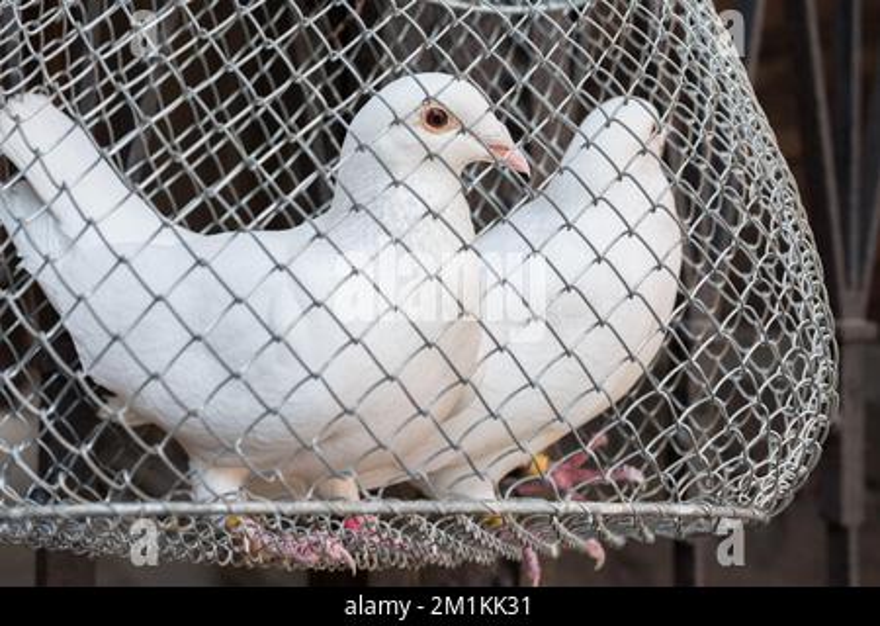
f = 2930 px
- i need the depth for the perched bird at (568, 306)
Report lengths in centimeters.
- about 107.0 cm
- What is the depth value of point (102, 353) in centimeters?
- about 98.3 cm
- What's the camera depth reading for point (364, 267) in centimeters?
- about 98.2 cm
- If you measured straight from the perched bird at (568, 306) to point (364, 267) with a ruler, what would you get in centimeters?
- about 11.4 cm
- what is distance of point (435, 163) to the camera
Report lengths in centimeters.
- about 101.4 cm
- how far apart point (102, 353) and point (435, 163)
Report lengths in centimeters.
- about 13.3 cm
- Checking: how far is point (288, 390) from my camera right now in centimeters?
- about 97.6 cm
